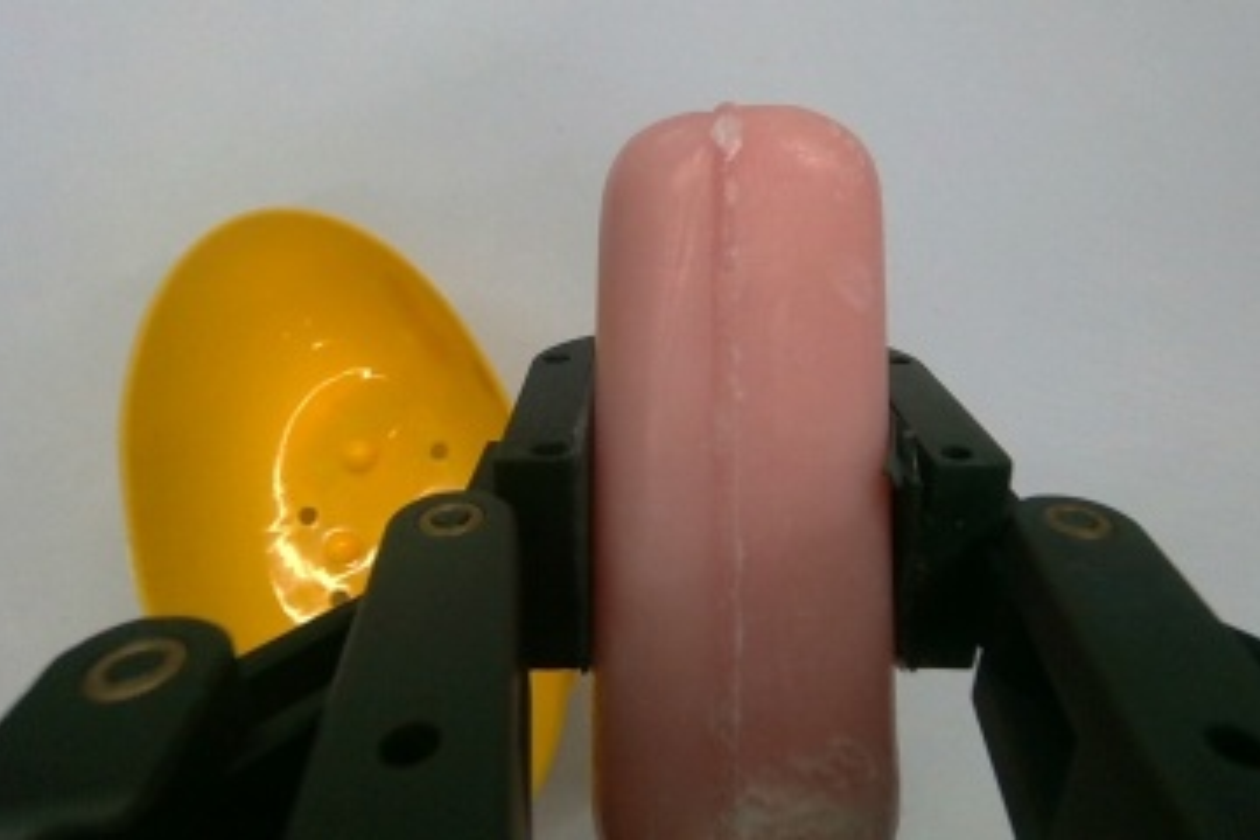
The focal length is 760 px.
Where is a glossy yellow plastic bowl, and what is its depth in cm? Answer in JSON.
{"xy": [306, 474], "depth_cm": 16.6}
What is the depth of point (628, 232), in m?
0.08
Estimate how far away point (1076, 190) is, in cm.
23.7
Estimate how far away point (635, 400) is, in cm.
8.1
